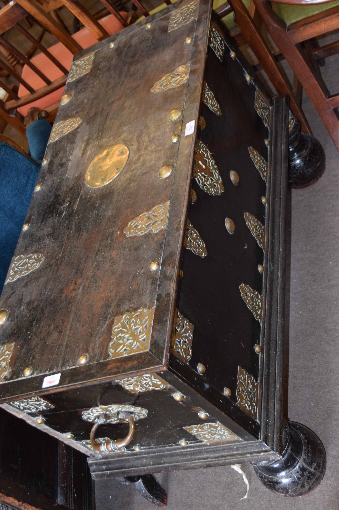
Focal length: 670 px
Operator: To pick up the brass ring handle at pixel <112, 442>, how wide is it across?
Robot: 9 centimeters
Operator: length the oval brass medallion at pixel <107, 165> please
Robot: 12 centimeters
Operator: Tell me the actual length of the black lacquered foot at pixel <304, 156>.
Robot: 20 centimeters
